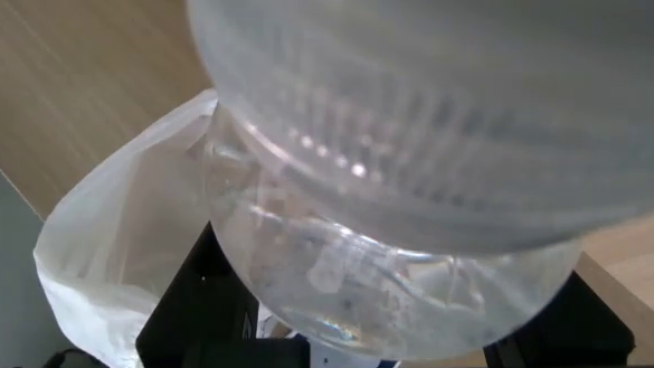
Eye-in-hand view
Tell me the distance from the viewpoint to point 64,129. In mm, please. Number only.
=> 403
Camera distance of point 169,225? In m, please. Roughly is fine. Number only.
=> 0.38
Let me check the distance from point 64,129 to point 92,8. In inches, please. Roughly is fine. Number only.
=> 8
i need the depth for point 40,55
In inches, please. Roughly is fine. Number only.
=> 17
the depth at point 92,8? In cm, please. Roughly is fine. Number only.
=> 48
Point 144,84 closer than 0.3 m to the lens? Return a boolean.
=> False
